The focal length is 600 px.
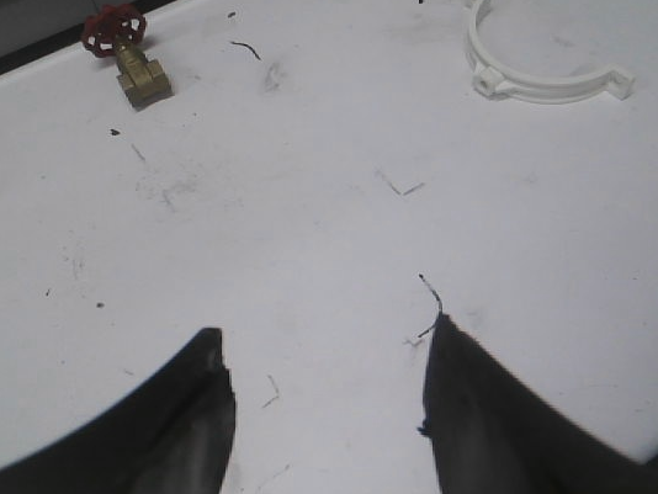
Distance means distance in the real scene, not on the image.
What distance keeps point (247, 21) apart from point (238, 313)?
0.267 metres

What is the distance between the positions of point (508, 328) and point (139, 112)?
0.314m

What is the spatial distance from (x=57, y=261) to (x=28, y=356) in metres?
0.066

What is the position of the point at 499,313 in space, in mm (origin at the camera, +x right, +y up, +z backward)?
(101, -39, -359)

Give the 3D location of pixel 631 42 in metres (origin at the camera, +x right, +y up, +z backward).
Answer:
(0.228, 0.155, -0.455)

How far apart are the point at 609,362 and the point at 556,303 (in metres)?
0.042

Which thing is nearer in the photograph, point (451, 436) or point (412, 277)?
point (451, 436)

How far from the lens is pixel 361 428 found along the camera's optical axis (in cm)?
33.4

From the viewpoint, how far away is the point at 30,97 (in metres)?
0.484

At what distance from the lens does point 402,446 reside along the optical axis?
0.327 m

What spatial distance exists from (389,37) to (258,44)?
0.108 metres

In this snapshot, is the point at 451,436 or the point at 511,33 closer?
the point at 451,436

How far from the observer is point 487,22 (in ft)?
1.575

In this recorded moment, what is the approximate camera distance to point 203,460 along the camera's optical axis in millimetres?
100

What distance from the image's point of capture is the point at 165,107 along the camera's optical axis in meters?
0.468

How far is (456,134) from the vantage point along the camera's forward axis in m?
0.429

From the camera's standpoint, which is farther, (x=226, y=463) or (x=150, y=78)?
(x=150, y=78)

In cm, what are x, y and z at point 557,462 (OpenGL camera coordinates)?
(2.8, -2.6, -7.4)

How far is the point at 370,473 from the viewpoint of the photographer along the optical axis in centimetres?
32.2

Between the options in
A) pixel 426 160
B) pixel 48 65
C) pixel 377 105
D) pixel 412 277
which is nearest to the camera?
pixel 412 277

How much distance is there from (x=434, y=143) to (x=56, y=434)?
0.301 metres

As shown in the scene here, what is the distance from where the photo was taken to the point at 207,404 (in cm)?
10.2

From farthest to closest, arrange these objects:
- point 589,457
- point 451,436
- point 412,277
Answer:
1. point 412,277
2. point 451,436
3. point 589,457
